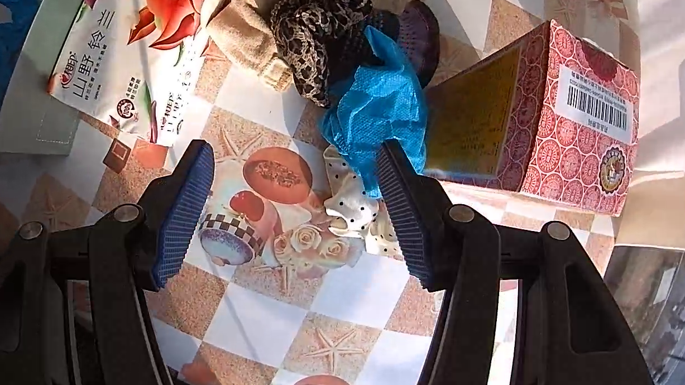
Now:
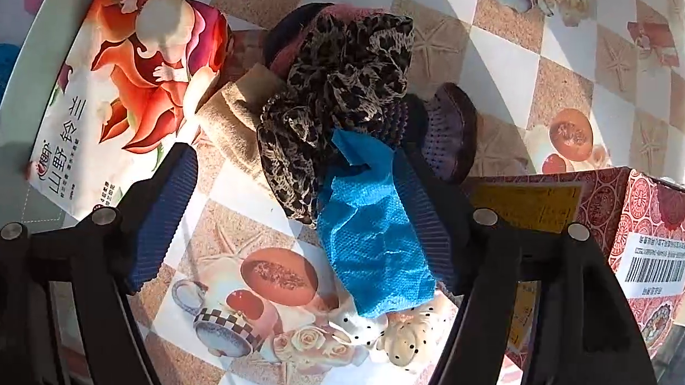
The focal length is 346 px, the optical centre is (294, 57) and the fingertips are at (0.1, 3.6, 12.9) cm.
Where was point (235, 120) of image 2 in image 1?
[242, 25]
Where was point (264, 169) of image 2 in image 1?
[287, 52]
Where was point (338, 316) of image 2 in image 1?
[334, 202]
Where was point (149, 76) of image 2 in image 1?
out of view
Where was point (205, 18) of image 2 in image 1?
out of view
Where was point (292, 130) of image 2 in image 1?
[304, 22]
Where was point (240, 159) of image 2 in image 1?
[249, 57]
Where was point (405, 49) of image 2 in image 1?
out of view
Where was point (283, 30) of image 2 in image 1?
out of view
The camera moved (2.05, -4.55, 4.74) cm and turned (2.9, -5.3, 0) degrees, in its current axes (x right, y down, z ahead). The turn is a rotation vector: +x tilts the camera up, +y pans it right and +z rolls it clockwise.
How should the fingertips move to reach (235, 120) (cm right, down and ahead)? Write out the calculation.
Same point in image 1: (242, 25)
Lens distortion: small
Without the rotation = (242, 25) rotated by (-2.9, 5.3, 0) degrees = (274, 43)
Shift in y = 43 - 120 = -77 px
Pixels from centre = 43 - 57 = -14 px
Depth = (focal length * move down - pixels from centre * move ahead) / shift = (346 * (-4.55) - (-14) * 4.74) / (-77) = (-1574.3 - (-66.36)) / (-77) = -1507.94 / (-77) = 19.6 cm
Right of the camera ≈ -3.4 cm
Down from the camera ≈ 3.7 cm
Offset = (right, down, depth) - fingertips = (-3.4, 3.7, 19.6) - (0.1, 3.6, 12.9) = (-3.5, 0.1, 6.7) cm
Between the fingers? no
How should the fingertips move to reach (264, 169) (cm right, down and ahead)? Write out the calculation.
Same point in image 1: (287, 52)
Lens distortion: small
Without the rotation = (287, 52) rotated by (-2.9, 5.3, 0) degrees = (319, 70)
Shift in y = 70 - 169 = -99 px
Pixels from centre = 70 - 57 = 13 px
Depth = (focal length * move down - pixels from centre * move ahead) / shift = (346 * (-4.55) - 13 * 4.74) / (-99) = (-1574.3 - 61.62) / (-99) = -1635.92 / (-99) = 16.5 cm
Right of the camera ≈ -1.5 cm
Down from the camera ≈ 5.6 cm
Offset = (right, down, depth) - fingertips = (-1.5, 5.6, 16.5) - (0.1, 3.6, 12.9) = (-1.6, 2.0, 3.6) cm
Between the fingers? no
